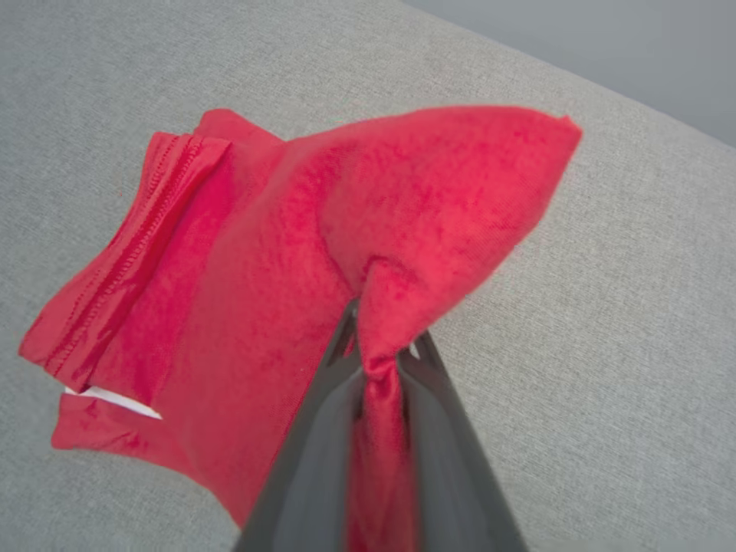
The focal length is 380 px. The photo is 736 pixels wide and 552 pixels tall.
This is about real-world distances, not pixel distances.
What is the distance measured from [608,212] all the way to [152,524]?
0.329 metres

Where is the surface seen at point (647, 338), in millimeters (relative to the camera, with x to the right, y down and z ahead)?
(170, 38, 226)

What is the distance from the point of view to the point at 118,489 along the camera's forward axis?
190 mm

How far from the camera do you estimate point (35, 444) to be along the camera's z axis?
0.638ft

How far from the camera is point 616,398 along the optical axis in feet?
0.699

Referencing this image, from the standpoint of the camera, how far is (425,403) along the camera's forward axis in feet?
0.233

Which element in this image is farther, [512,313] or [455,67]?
[455,67]

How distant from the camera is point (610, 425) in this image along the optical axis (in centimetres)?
20.8

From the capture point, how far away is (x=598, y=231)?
24.9 centimetres

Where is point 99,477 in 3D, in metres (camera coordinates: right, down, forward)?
(-0.141, 0.105, 0.191)

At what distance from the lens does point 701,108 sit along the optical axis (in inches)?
17.72

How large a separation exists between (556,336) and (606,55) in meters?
0.433

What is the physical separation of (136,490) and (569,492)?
22.5cm

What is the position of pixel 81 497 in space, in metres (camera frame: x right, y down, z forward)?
(-0.149, 0.116, 0.189)

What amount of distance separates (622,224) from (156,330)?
0.289 meters

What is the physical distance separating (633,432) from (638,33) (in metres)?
0.457

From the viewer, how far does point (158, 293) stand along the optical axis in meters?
0.177

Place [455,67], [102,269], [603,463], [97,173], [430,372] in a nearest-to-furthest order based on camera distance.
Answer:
1. [430,372]
2. [102,269]
3. [603,463]
4. [97,173]
5. [455,67]

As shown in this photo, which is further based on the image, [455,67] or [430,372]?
[455,67]

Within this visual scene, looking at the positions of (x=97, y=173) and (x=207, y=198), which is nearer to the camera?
(x=207, y=198)

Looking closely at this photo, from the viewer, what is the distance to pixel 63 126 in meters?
0.247

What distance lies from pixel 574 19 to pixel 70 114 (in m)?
0.530

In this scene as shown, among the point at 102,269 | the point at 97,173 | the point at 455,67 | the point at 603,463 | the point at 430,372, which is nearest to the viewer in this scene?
the point at 430,372
